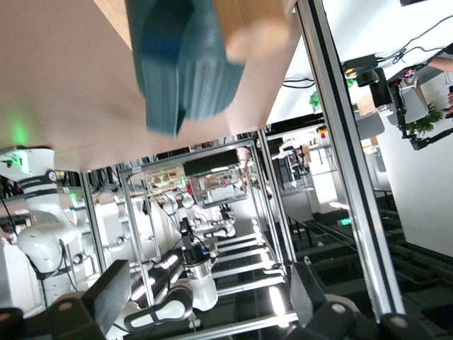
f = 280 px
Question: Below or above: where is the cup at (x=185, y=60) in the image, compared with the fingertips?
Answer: above

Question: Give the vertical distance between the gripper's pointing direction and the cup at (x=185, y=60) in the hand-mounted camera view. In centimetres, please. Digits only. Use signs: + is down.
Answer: -11.8

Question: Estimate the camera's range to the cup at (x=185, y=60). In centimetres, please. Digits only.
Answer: 12.9

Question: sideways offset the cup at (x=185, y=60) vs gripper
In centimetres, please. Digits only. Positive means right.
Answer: -1.0

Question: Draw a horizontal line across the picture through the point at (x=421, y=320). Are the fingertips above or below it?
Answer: above

